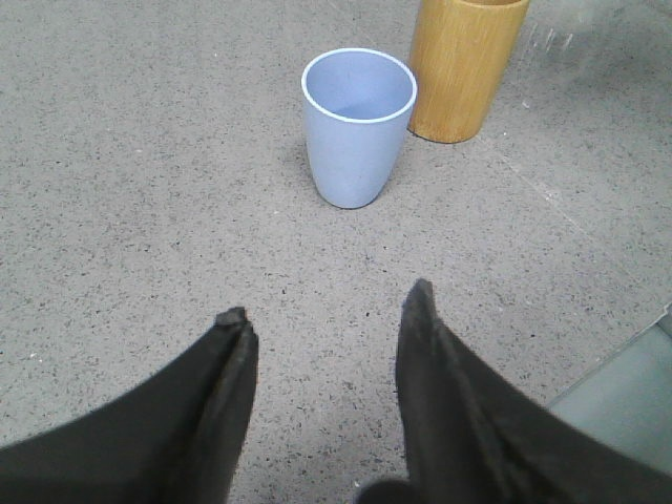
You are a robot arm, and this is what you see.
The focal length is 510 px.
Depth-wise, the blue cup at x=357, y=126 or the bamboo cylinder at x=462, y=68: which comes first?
blue cup
